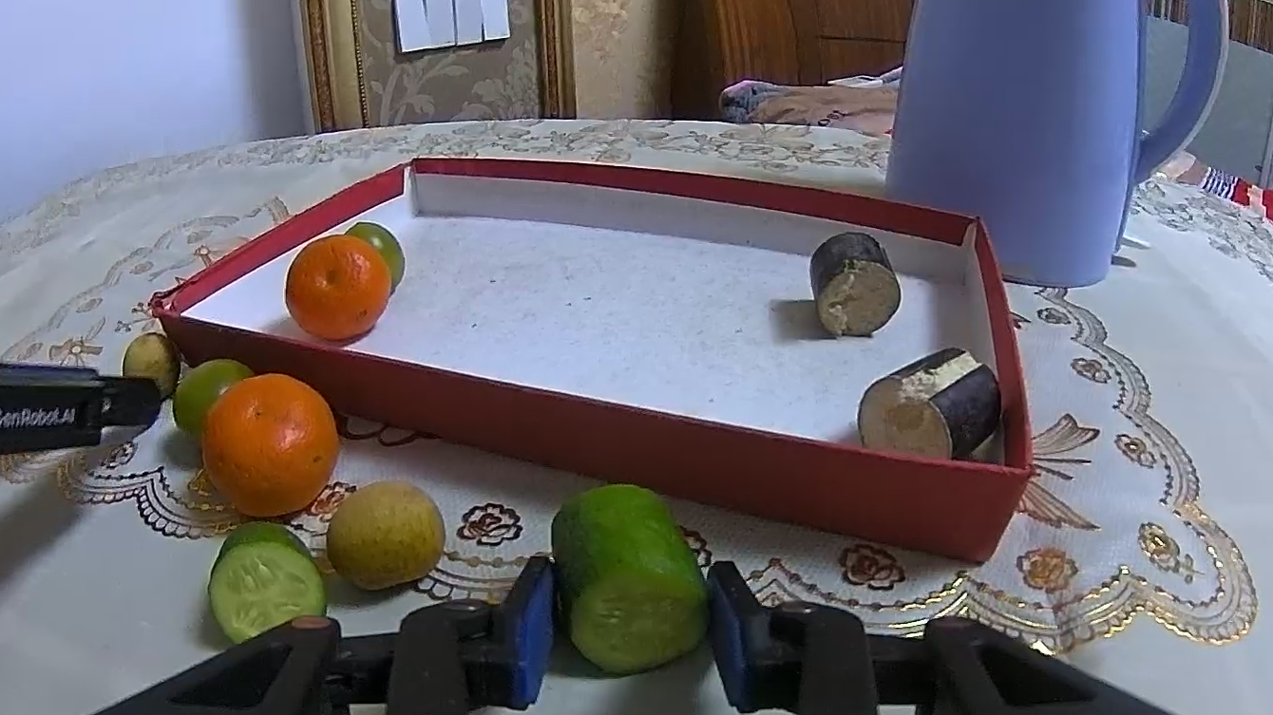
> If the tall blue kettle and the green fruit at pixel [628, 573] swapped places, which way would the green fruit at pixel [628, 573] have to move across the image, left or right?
Right.
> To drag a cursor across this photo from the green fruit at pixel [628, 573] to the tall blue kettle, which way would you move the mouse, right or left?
Right.
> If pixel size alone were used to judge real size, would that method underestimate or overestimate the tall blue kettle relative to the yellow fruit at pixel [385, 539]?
Underestimate.
